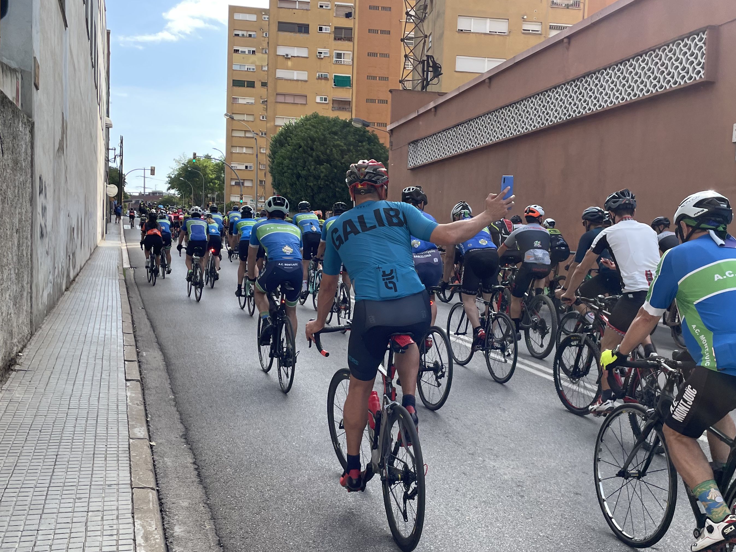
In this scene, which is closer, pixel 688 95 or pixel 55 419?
pixel 55 419

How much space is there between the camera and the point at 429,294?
27.5 ft

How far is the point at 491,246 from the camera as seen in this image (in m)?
9.54

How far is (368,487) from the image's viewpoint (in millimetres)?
5357

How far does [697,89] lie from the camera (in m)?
15.8

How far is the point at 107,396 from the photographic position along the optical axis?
729 centimetres

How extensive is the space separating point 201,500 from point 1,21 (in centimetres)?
713

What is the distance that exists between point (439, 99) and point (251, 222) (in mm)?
21208

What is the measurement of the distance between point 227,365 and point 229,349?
3.92ft

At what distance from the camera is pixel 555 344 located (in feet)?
29.7

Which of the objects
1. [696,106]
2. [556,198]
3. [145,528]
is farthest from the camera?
[556,198]

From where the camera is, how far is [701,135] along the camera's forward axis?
15.6 metres

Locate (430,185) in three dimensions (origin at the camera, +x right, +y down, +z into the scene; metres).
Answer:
(2.51, -3.59, 33.71)

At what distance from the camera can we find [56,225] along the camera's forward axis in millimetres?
13836

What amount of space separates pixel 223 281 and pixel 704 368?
19.0 m

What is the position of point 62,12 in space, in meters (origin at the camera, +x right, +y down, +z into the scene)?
(-5.03, -4.32, 14.18)

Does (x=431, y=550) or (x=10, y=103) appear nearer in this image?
(x=431, y=550)

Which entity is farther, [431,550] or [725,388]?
[431,550]

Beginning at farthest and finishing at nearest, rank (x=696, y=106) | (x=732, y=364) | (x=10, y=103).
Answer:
(x=696, y=106)
(x=10, y=103)
(x=732, y=364)

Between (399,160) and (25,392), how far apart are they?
32.2 m

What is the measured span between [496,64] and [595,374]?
46075mm

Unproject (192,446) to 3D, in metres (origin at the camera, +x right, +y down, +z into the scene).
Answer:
(-1.30, 1.27, 6.18)

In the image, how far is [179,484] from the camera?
5.24m
